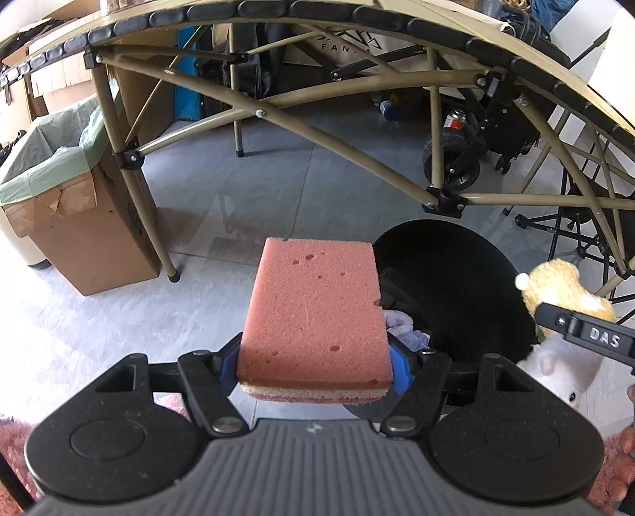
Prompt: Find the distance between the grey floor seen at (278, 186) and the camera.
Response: 74.1 cm

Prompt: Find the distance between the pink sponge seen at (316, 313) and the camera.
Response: 13.5 cm

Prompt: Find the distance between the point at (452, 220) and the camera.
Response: 72.9 cm

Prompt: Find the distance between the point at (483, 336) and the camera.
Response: 36.4 cm

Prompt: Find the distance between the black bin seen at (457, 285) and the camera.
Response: 39.6 cm

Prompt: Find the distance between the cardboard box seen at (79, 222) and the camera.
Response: 36.7 cm

